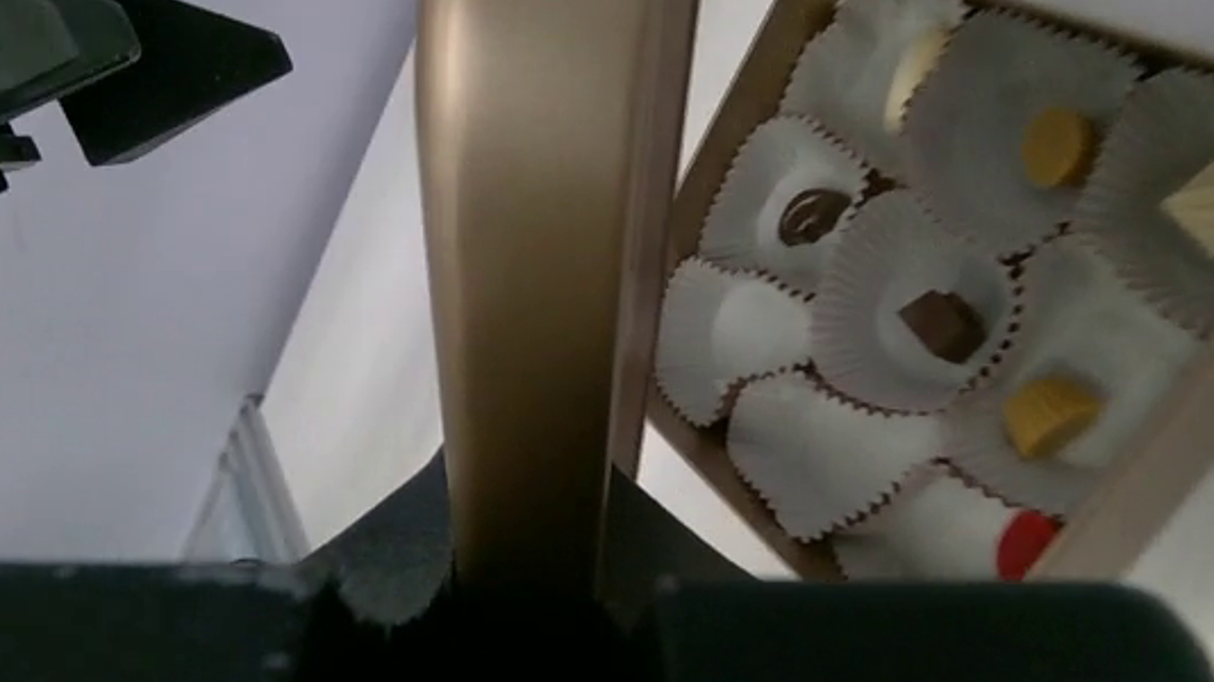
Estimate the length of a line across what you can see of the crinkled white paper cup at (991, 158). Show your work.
Actual size ~ 6.8 cm
Edges: (955, 233), (1053, 30)
Size in the image = sqrt((1053 - 955)**2 + (233 - 30)**2) = 225 px
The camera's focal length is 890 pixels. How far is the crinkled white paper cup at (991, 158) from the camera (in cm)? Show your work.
Distance from the camera = focal length * actual size / size in the image = 890 * 6.8 / 225 = 26.9 cm
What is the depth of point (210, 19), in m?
0.273
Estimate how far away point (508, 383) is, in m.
0.060
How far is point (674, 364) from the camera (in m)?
0.368
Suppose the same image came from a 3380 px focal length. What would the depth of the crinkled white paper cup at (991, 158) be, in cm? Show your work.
Distance from the camera = focal length * actual size / size in the image = 3380 * 6.8 / 225 = 102.2 cm
